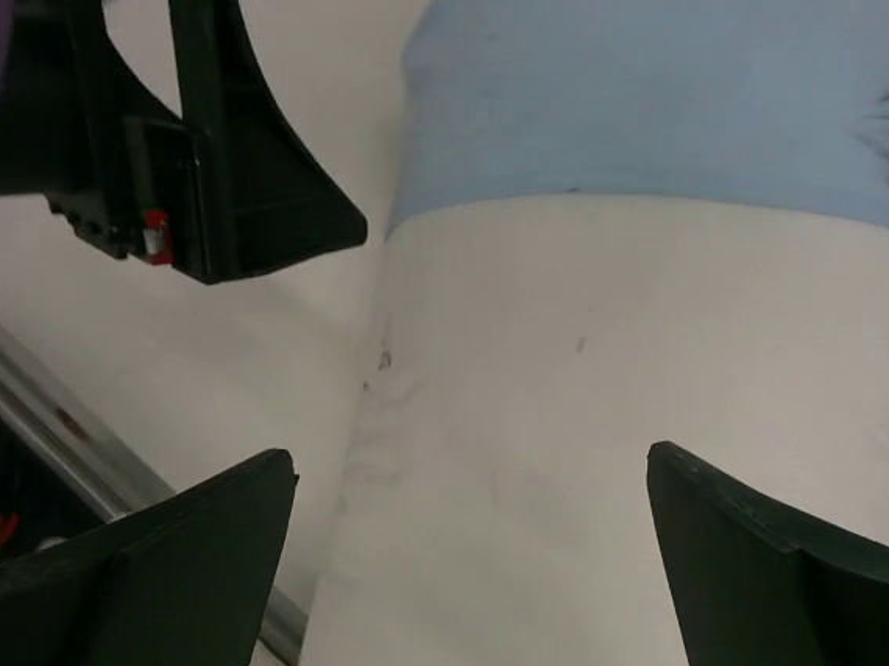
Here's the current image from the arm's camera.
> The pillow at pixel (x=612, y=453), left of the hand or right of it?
right
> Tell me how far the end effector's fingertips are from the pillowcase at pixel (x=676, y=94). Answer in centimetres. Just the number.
21.4
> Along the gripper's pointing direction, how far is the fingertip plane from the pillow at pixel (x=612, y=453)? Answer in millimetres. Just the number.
58
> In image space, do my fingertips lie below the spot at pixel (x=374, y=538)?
no
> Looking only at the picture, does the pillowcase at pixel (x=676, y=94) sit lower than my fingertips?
no
